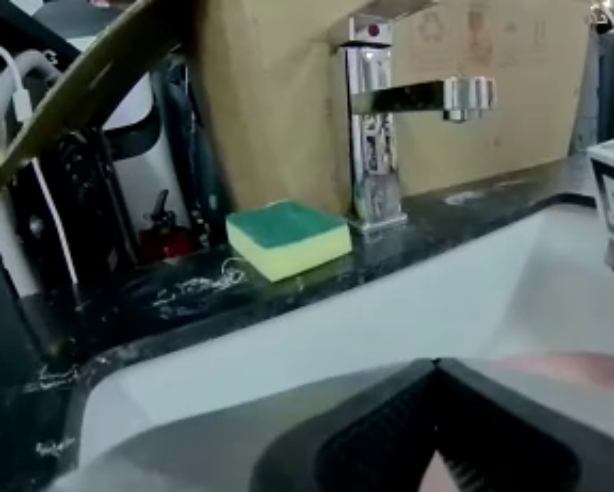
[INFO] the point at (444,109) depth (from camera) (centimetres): 14.1
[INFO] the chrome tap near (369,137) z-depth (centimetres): 23.4
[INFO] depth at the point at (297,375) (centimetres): 22.0
